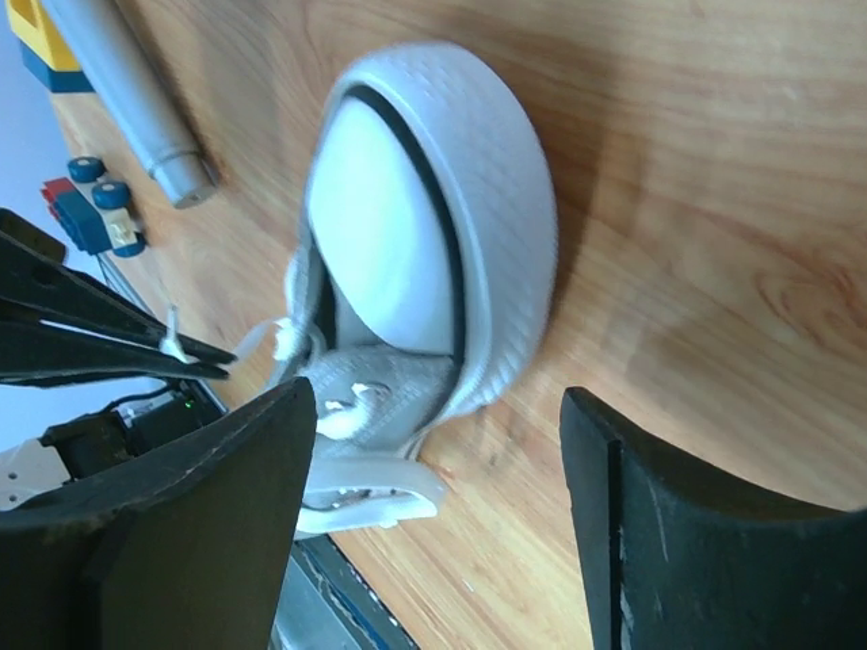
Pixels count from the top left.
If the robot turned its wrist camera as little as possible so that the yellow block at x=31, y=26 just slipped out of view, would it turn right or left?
right
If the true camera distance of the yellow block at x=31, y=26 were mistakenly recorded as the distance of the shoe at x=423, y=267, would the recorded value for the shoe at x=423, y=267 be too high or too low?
too high
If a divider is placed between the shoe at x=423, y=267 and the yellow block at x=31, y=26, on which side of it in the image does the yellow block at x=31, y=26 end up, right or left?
left
